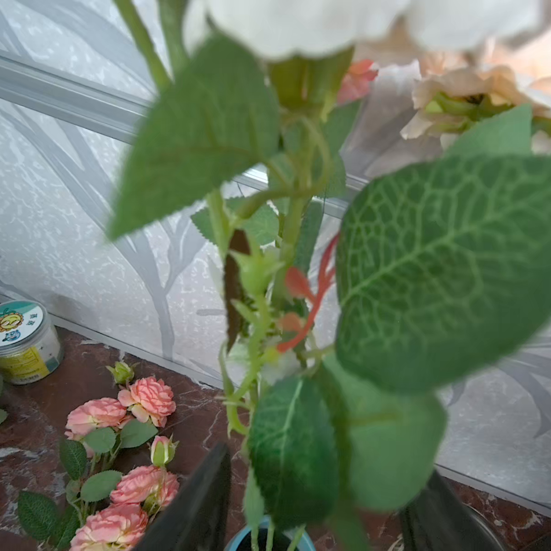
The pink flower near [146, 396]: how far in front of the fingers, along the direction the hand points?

252 millimeters

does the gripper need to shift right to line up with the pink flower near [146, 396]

nope

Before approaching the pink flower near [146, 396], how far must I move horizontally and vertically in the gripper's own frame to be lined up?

233 millimeters to the left, then 242 millimeters down

